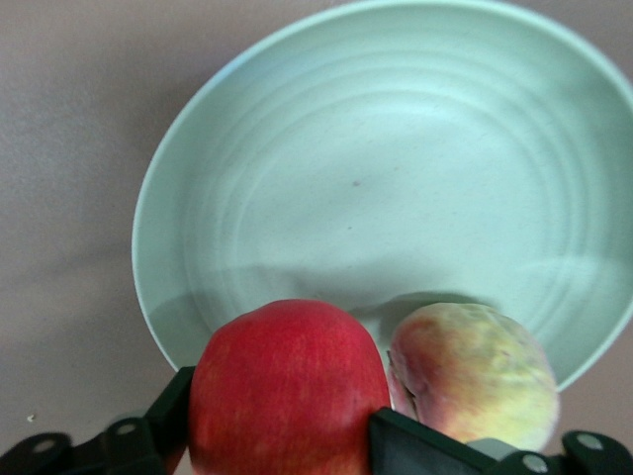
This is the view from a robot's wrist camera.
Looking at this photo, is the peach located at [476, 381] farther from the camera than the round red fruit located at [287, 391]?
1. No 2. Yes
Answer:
2. Yes
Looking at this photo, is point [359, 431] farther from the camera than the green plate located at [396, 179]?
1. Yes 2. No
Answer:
2. No
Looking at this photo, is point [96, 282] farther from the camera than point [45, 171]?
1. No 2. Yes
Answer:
2. Yes
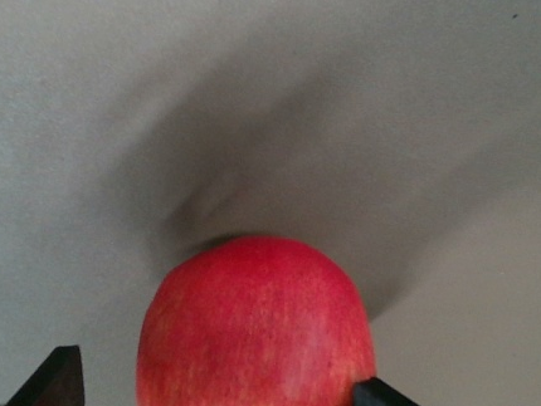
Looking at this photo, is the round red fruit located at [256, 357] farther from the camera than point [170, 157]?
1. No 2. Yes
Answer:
1. No
